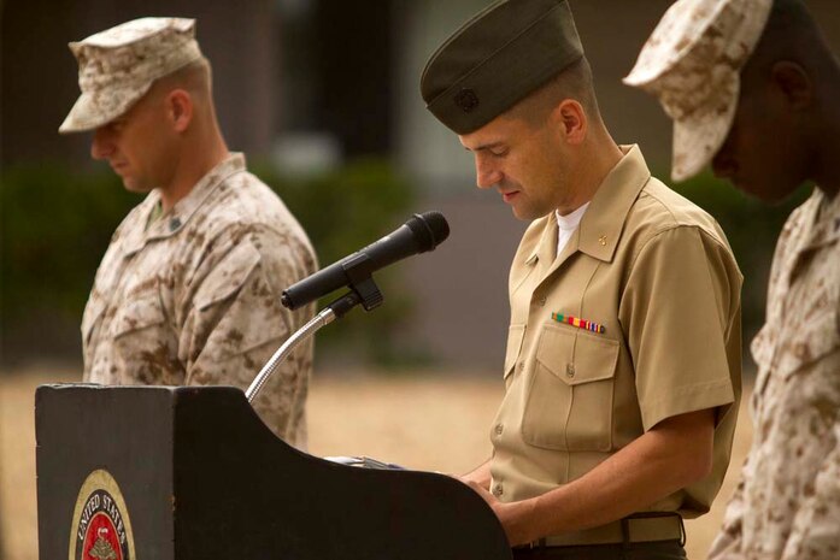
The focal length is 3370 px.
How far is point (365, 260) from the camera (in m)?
6.457
